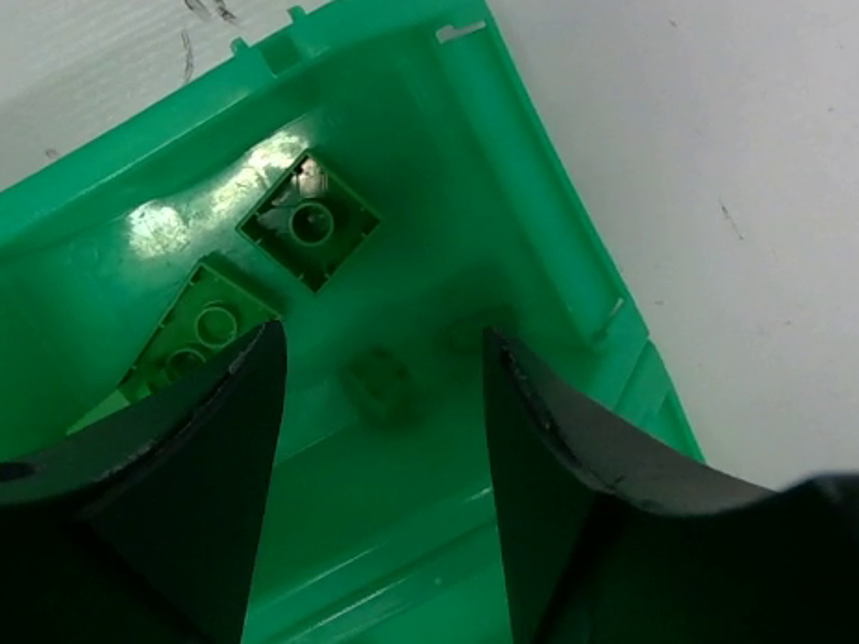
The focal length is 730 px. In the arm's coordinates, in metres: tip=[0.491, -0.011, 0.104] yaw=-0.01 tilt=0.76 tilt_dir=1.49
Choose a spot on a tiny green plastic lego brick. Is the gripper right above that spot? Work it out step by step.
Tiny green plastic lego brick: pixel (311, 221)
Where the gripper would land: (376, 273)
Gap right in the image ≈ -0.019 m
Gap up in the image ≈ 0.019 m
Image right, in the arm's axes = (cos(yaw), sin(yaw)) = (cos(-0.01), sin(-0.01)) = (1.000, -0.010)
Image up, in the arm's axes = (-sin(yaw), cos(yaw)) = (0.010, 1.000)
Move = gap right * image right + gap up * image up = -0.019 * (1.000, -0.010) + 0.019 * (0.010, 1.000) = (-0.019, 0.019) m
Target = tip + move = (0.491, -0.011) + (-0.019, 0.019) = (0.472, 0.008) m
Distance to move = sqrt((-0.019)^2 + 0.019^2) = 0.027 m
Lined up (within 0.02 m)? 0.027 >= 0.02, so no
